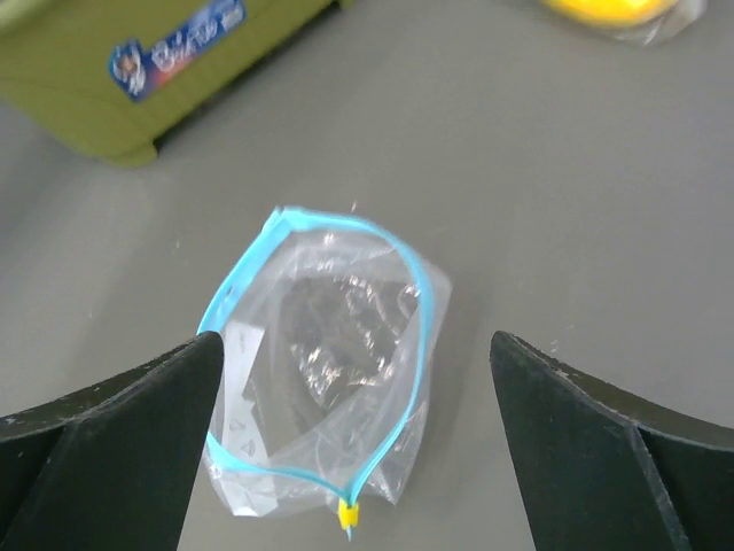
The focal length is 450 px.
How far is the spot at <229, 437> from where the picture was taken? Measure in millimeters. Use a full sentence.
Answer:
The estimated depth of the spot at <229, 437> from the camera is 303 mm.
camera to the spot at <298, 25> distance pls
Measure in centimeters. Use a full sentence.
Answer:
Along the camera's viewing axis, the spot at <298, 25> is 42.2 cm out.
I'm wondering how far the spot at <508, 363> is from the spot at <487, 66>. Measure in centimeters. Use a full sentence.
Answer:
The 3D distance between the spot at <487, 66> and the spot at <508, 363> comes to 34.2 cm.
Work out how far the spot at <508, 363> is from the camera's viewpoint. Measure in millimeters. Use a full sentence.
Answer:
The z-distance from the camera to the spot at <508, 363> is 132 mm.
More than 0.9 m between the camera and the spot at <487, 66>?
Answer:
no
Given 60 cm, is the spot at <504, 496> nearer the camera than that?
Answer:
yes
